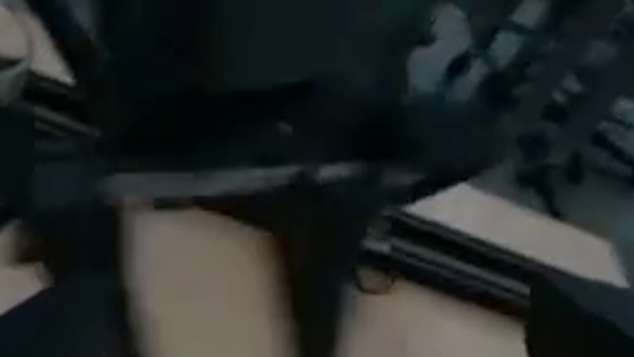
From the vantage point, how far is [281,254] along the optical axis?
10.86 inches

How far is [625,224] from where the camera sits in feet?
9.380

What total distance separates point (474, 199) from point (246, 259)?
12.10 inches

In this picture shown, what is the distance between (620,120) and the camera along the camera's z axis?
320.0 centimetres

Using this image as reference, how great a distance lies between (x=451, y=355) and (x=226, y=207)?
21.7 cm

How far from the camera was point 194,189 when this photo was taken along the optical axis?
0.246 metres

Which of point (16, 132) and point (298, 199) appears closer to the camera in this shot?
point (16, 132)

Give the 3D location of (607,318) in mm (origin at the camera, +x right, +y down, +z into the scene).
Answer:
(32, 15, 92)

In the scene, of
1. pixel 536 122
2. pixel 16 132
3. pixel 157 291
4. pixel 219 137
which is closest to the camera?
pixel 16 132

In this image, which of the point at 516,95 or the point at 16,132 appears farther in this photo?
the point at 516,95

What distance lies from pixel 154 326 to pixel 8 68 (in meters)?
0.195

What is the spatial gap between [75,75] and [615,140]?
2931mm

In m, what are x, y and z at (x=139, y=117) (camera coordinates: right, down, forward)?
(-0.051, -0.017, 0.228)

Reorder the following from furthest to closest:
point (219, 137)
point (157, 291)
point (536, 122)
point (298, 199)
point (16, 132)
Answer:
point (536, 122), point (157, 291), point (298, 199), point (219, 137), point (16, 132)

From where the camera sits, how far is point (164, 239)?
23.91 inches

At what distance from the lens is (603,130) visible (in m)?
3.151

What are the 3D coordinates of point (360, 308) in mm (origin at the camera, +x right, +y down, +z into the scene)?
(32, 103, 650)

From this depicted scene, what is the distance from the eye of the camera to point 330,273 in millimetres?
252

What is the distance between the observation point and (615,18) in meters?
2.549

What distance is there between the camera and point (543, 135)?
284.1 cm

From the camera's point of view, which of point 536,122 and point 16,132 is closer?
point 16,132

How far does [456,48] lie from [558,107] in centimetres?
60.6

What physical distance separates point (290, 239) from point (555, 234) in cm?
65.9
